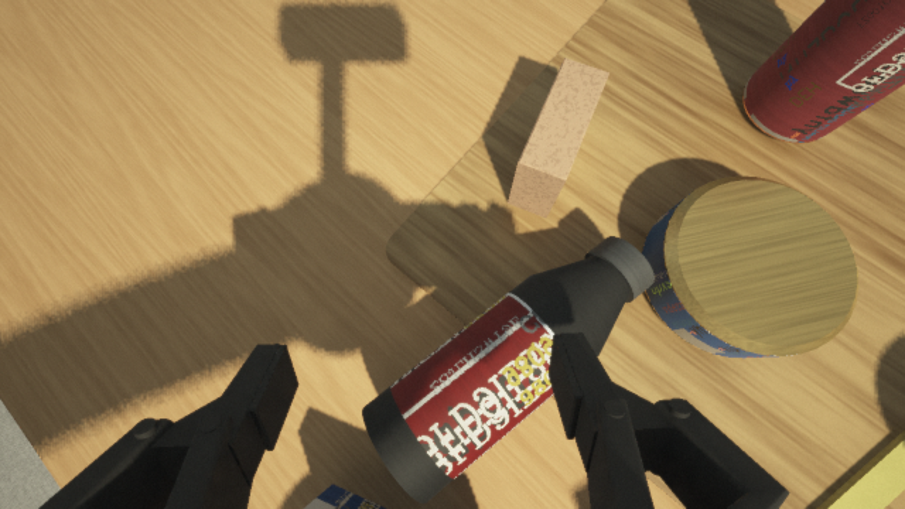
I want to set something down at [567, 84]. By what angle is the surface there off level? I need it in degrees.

0

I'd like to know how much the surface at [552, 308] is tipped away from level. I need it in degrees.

14

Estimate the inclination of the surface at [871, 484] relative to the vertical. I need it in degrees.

90

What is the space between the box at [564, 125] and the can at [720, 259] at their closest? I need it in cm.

5.2

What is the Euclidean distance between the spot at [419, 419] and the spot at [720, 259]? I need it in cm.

14.9

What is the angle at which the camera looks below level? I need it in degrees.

74

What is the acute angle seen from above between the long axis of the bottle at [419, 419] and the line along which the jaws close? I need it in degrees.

36

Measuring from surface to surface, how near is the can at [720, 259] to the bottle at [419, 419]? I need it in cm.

0.6

